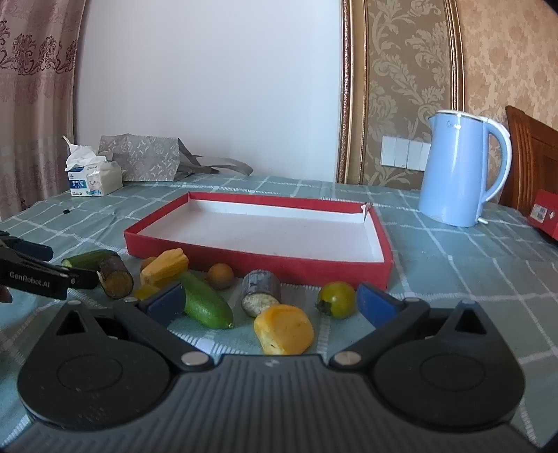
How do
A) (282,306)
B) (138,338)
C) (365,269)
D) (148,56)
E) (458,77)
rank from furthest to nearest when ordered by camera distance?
(148,56) → (458,77) → (365,269) → (282,306) → (138,338)

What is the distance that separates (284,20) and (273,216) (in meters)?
0.74

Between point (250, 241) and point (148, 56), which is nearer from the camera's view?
point (250, 241)

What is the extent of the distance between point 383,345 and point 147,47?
3.916 ft

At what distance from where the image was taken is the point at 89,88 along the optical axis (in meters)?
0.92

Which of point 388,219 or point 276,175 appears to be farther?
point 276,175

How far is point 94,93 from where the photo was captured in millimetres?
924

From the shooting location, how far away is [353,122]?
0.69 metres

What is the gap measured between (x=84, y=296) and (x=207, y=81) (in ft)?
2.79

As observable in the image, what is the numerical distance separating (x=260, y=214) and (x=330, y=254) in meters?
0.16

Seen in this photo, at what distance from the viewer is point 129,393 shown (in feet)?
0.13

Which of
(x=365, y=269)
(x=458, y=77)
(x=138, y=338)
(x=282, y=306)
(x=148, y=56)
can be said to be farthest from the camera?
(x=148, y=56)

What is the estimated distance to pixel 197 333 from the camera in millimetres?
192

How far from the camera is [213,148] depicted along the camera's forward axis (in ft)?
2.99

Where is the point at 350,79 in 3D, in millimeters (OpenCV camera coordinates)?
(231, -408, 650)

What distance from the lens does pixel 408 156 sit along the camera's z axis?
0.70m

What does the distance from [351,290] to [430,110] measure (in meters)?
0.71

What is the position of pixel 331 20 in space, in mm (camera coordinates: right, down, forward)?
(205, -677, 670)

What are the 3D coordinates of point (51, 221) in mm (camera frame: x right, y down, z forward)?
(-446, 3, 391)

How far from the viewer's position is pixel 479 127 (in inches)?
14.36

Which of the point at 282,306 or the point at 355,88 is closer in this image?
the point at 282,306

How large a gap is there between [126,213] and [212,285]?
29.5 centimetres

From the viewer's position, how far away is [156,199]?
523 millimetres
